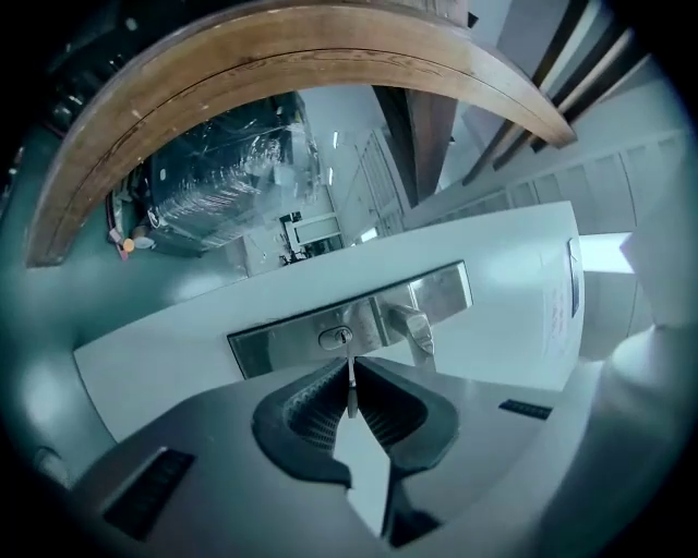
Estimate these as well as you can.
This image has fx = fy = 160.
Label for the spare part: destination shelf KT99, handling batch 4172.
Prompt: distance from camera to the point at 332,253? [meters]
Response: 0.19 metres

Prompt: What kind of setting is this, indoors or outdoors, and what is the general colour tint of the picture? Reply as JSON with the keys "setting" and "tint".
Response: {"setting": "indoors", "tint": "blue-green"}

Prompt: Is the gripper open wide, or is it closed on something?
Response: The gripper's fingers are closed together at their tips on a thin metal object.

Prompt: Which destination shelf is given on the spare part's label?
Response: The destination shelf is KT99.

Prompt: what is distance of the metal lock plate located at 278,352 to the camera
[meters]
Response: 0.18 metres

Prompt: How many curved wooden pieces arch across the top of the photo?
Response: One curved piece

